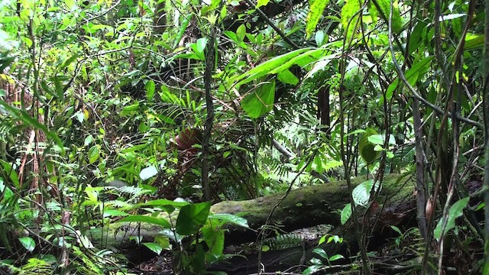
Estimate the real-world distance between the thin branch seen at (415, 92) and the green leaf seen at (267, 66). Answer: 1.00 meters
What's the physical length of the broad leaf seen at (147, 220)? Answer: 0.38 meters
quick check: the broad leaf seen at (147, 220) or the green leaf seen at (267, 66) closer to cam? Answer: the green leaf
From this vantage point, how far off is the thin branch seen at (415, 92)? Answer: 3.20 meters
